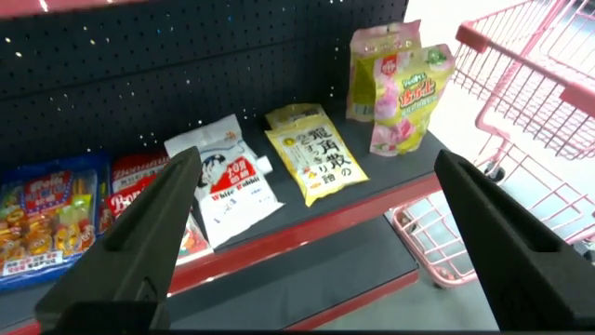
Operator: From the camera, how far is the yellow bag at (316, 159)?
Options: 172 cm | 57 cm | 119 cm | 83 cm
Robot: 57 cm
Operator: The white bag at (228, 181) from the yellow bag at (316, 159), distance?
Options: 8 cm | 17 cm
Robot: 17 cm
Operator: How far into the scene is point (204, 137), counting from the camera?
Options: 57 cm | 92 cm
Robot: 57 cm
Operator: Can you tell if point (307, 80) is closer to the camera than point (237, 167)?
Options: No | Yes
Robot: No
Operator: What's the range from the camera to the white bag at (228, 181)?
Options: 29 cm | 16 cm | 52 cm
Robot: 52 cm
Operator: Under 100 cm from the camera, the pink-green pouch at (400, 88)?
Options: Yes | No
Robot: Yes
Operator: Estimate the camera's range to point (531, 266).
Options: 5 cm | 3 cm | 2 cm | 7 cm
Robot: 7 cm
